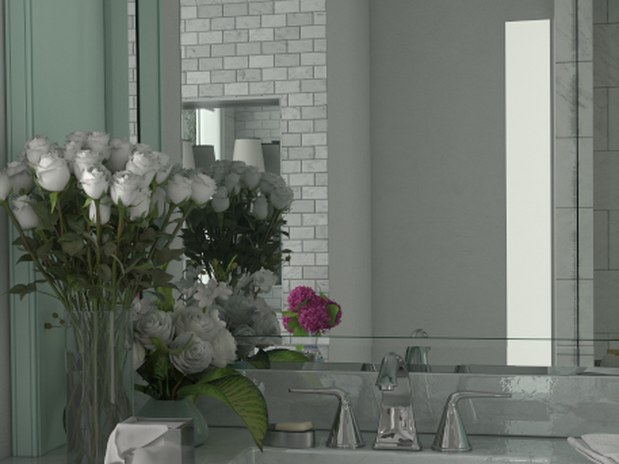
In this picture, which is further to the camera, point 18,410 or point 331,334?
point 331,334

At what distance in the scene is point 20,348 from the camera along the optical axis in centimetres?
237

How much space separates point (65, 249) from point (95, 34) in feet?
2.48

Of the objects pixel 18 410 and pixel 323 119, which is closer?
pixel 18 410

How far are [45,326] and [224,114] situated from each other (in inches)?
26.0

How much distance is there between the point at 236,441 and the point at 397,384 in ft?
1.41

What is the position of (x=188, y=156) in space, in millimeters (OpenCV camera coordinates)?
(-278, -175, 2756)

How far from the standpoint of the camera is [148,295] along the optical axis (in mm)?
2778

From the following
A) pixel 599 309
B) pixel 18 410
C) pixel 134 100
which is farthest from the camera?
pixel 134 100

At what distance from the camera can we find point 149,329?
7.86 ft

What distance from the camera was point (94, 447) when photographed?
2.20 metres

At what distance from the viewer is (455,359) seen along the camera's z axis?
263cm

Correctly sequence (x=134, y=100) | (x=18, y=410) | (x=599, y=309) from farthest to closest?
(x=134, y=100) → (x=599, y=309) → (x=18, y=410)

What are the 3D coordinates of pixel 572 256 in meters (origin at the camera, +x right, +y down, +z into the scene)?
(0.56, 0.05, 2.60)

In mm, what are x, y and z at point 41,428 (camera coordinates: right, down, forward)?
(-541, 397, 2384)

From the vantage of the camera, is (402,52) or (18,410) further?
(402,52)

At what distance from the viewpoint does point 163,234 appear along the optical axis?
2225 millimetres

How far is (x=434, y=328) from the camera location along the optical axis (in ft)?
8.71

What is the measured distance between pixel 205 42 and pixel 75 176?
0.67 m

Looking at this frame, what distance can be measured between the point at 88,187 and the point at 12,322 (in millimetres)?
449

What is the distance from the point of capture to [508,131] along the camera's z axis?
2621mm

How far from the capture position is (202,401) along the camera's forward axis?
2.74 meters

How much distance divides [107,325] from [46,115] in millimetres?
506
